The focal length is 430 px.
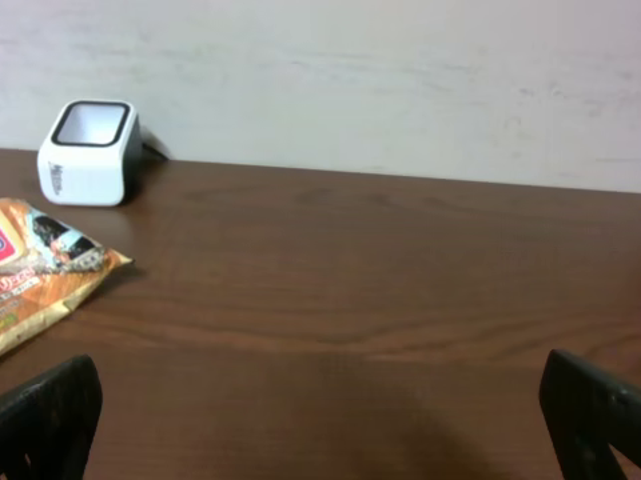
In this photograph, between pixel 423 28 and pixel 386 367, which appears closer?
pixel 386 367

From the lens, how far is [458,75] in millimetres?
545

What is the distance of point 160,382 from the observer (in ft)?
0.928

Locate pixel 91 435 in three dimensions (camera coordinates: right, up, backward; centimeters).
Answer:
(-4.7, -4.0, -8.8)

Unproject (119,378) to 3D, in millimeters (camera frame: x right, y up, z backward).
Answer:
(-133, -91, -283)

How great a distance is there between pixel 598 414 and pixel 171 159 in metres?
0.597

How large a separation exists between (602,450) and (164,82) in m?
0.579

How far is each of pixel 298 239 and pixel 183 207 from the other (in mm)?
140

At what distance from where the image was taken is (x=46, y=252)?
0.319 m

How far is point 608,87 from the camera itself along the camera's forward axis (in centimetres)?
55.5

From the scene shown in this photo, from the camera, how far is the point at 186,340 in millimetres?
316

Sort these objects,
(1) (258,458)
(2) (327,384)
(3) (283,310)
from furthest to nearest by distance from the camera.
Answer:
(3) (283,310), (2) (327,384), (1) (258,458)

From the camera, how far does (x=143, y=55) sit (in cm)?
52.9

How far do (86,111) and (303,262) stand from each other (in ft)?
1.037

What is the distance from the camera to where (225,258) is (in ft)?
1.342

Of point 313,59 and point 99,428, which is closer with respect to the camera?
point 99,428

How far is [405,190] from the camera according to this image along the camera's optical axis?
22.52 inches

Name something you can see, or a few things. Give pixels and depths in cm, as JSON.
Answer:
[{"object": "scanner", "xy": [91, 134], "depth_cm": 47.4}, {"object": "white wall", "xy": [426, 80], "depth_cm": 54.8}]
